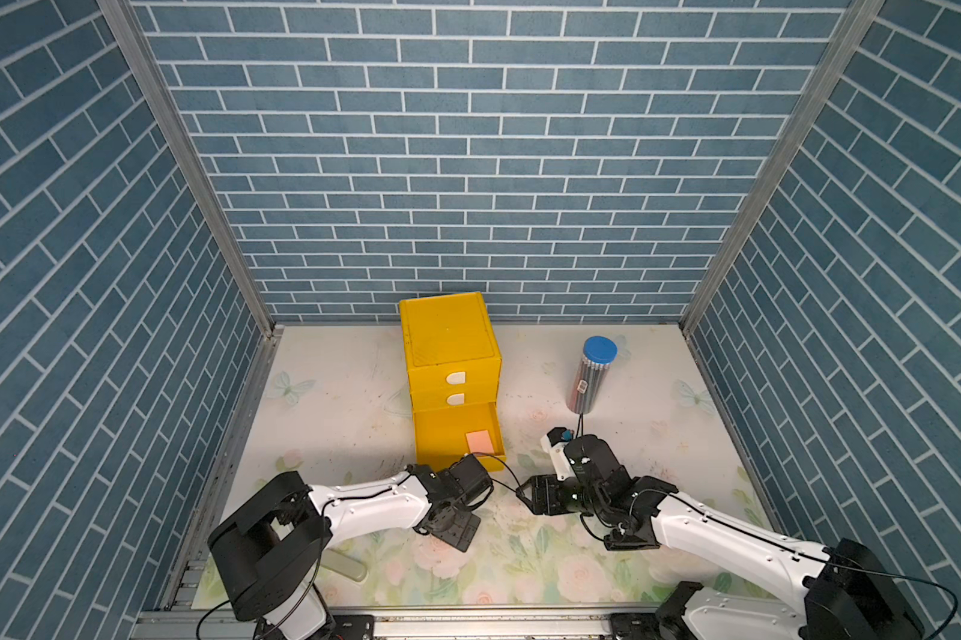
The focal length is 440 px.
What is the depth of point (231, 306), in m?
1.102
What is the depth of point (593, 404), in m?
1.037
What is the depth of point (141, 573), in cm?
77.9
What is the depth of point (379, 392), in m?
1.091
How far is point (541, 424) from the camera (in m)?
1.037
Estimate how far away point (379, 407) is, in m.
1.058
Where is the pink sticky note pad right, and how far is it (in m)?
(480, 440), 0.984 m
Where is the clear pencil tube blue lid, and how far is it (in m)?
(599, 351), 0.919 m
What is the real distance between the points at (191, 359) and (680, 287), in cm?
119.7
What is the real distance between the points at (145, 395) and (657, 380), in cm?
110.9
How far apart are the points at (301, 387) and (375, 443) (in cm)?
25.7
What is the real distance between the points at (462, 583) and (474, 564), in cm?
4.1
